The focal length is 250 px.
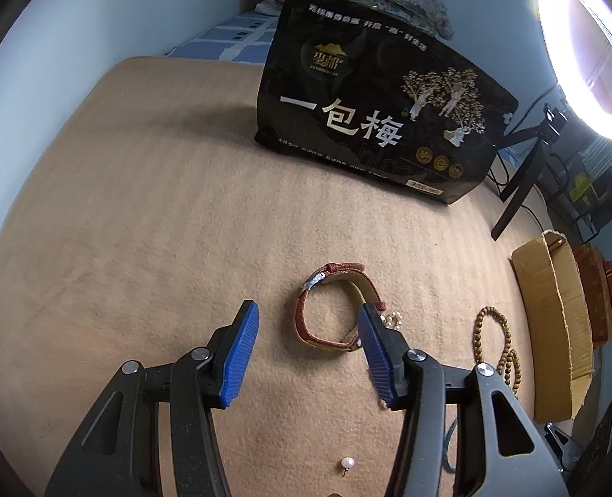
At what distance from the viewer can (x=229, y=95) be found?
9.54 inches

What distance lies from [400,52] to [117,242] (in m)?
0.262

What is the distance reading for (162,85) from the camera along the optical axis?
22.7cm

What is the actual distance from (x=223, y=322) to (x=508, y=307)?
11.89 inches

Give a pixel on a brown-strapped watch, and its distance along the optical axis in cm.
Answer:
(337, 308), 16.7 cm

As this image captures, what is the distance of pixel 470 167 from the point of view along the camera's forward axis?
19.9cm

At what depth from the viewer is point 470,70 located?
0.130 m

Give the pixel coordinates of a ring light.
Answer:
(584,54)

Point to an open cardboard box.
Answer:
(552, 328)

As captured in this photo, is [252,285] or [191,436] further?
[252,285]

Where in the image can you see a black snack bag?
(381,125)

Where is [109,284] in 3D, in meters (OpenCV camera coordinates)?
(-0.136, 0.025, 0.129)

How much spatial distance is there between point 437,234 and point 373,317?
167 millimetres

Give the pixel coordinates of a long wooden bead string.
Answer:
(492,340)

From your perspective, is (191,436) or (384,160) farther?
(384,160)

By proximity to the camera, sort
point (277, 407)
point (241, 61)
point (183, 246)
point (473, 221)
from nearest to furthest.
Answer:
point (277, 407), point (183, 246), point (473, 221), point (241, 61)

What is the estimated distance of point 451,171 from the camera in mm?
208

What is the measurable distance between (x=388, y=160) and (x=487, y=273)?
172 mm

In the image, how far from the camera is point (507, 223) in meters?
0.252

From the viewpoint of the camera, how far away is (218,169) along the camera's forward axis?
0.631 feet

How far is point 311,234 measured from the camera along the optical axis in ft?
0.616

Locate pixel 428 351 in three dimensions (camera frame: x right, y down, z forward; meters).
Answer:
(0.098, 0.082, 0.167)
